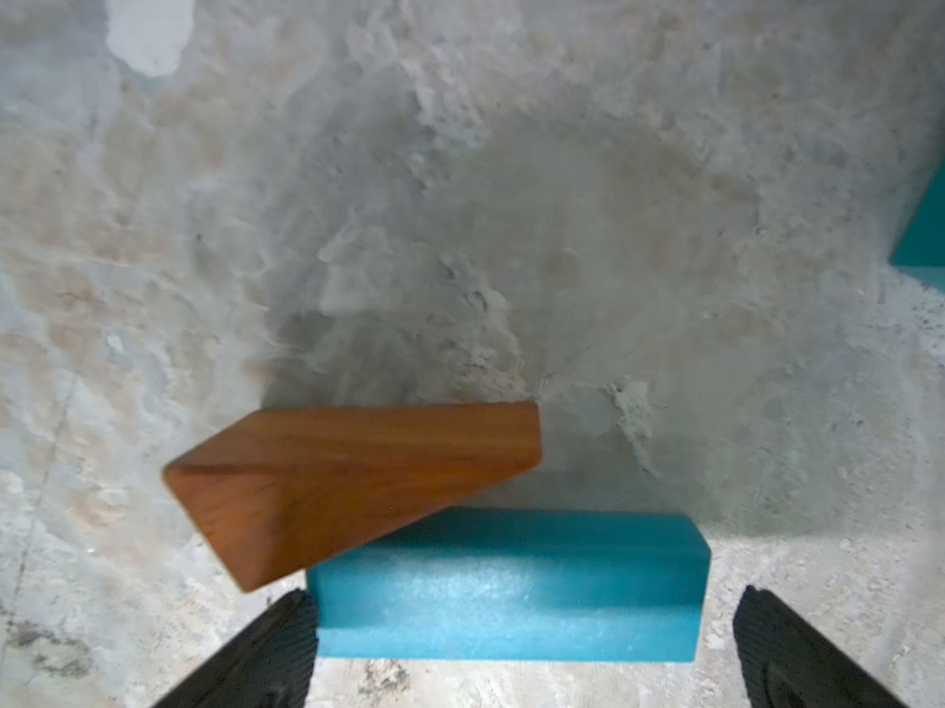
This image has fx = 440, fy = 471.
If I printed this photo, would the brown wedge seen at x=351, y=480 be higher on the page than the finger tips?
yes

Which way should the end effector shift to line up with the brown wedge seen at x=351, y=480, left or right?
left

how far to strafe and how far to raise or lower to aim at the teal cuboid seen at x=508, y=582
left: 0.1 inches; up: 0.5 inches

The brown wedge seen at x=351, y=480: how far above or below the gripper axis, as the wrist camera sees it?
up: 1.6 inches

